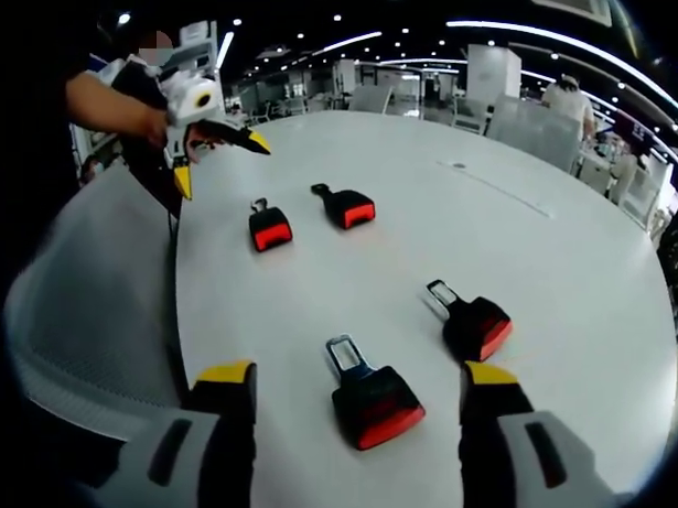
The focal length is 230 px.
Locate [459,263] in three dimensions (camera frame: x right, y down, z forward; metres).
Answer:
(0.137, 0.010, 0.241)

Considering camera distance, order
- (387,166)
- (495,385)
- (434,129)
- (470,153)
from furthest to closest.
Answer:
(434,129) → (470,153) → (387,166) → (495,385)

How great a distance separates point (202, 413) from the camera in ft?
0.18

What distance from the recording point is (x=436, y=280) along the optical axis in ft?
0.68

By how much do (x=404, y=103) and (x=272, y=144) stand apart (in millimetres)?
5748

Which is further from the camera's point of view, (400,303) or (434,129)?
(434,129)

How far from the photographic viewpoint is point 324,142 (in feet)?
2.32

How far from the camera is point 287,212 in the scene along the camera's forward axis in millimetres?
356

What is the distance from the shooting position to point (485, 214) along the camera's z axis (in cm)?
31.9

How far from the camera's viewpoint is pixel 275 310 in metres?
0.21

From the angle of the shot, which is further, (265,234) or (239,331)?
(265,234)

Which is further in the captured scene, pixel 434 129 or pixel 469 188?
pixel 434 129

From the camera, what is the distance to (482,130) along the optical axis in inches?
91.95

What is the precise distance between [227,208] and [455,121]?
126.07 inches

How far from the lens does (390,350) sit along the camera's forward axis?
0.17m

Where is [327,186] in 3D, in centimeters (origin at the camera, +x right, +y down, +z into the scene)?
(-2.0, -11.9, 40.1)

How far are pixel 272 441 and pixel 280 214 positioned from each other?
0.26 meters

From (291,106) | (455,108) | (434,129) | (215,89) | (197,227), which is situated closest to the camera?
(215,89)

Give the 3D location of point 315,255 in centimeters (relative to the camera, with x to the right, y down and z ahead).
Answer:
(-2.7, 0.1, 27.1)

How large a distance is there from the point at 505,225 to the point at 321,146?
568 millimetres

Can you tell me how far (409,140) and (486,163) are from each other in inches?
10.53

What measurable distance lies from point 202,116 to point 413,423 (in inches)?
16.91

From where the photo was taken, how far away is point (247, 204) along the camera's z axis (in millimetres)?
397
